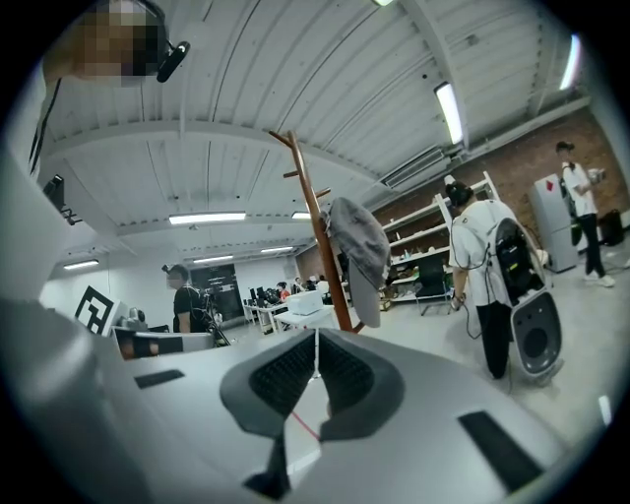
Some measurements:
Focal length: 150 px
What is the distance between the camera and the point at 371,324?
That's 10.0 inches.

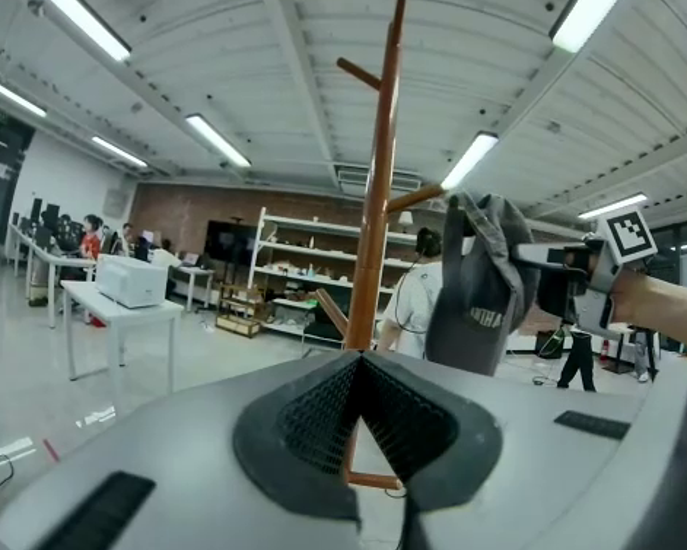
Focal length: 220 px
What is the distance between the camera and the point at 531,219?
That's 127.1 inches.

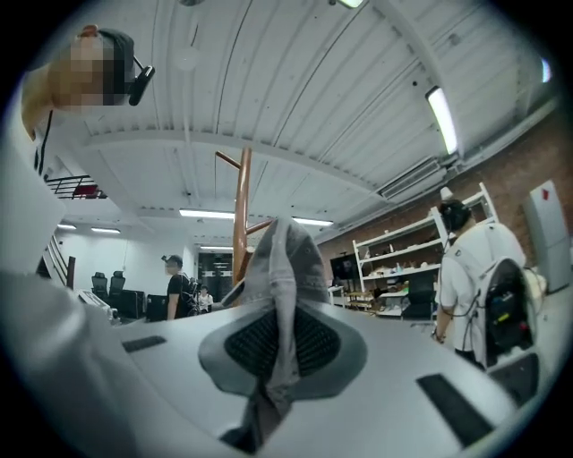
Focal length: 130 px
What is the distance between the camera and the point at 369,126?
That's 51.1 inches.

